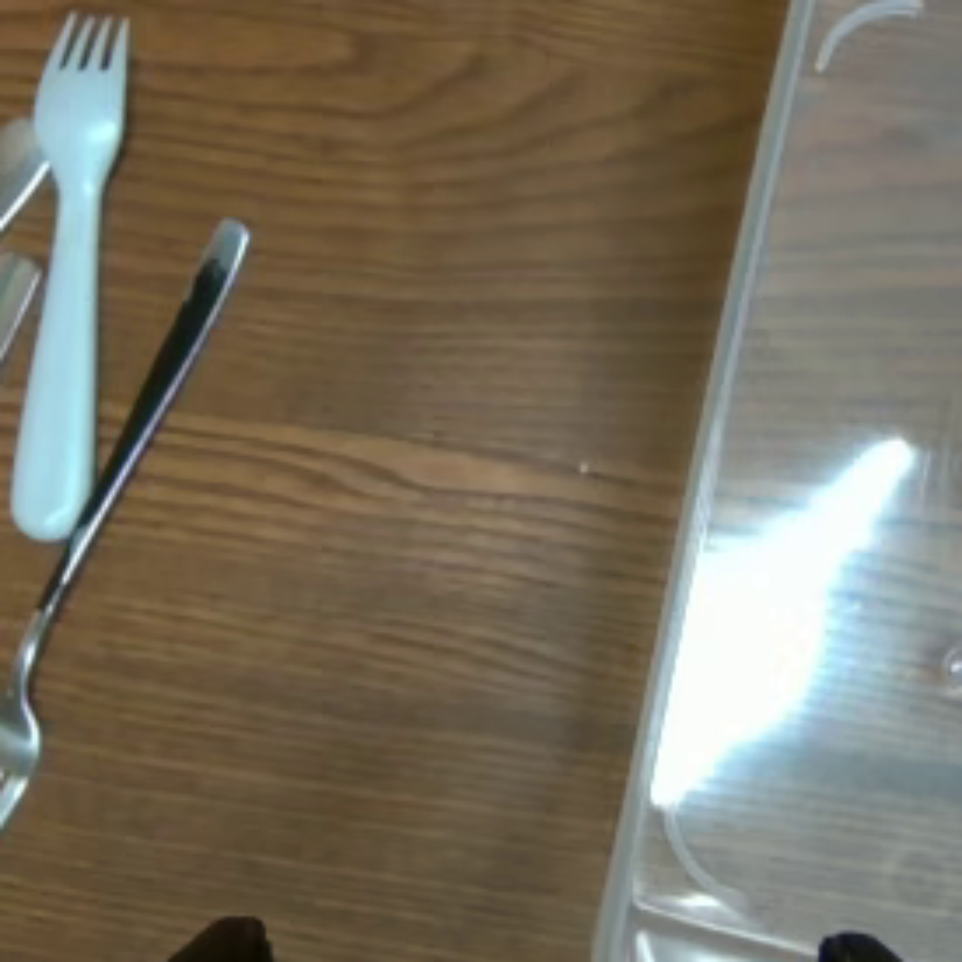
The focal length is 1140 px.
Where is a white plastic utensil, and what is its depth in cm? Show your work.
Position in the image: (82, 78)
Edge pixels: (51, 540), (85, 17)
Apparent size = √((85 - 51)² + (540 - 17)²) = 524 px
Actual size ≈ 15.7 cm
Distance from the camera = focal length × actual size / apparent size = 1140 × 15.7 / 524 = 34.2 cm
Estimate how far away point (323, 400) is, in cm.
32.3
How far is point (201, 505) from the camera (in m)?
0.319
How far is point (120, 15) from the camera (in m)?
0.338
